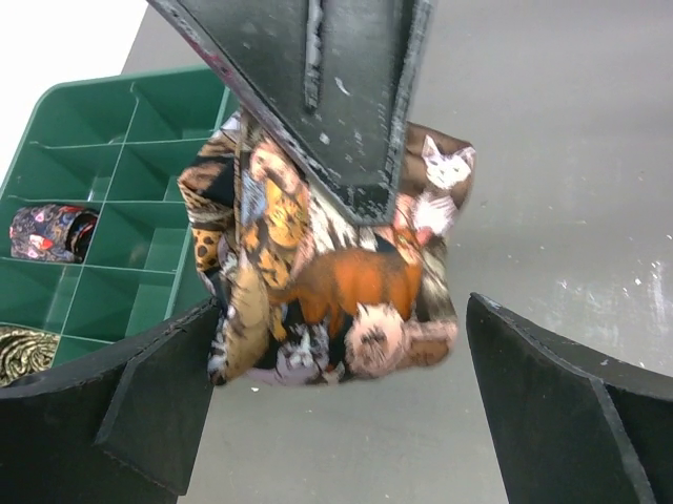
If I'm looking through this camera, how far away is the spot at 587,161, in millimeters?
310 millimeters
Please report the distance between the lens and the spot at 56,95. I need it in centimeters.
41.5 centimeters
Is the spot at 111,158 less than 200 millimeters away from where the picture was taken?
no
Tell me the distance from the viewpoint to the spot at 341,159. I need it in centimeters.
10.1 centimeters
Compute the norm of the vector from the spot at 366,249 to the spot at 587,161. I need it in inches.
11.1 inches
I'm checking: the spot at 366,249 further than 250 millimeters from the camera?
no
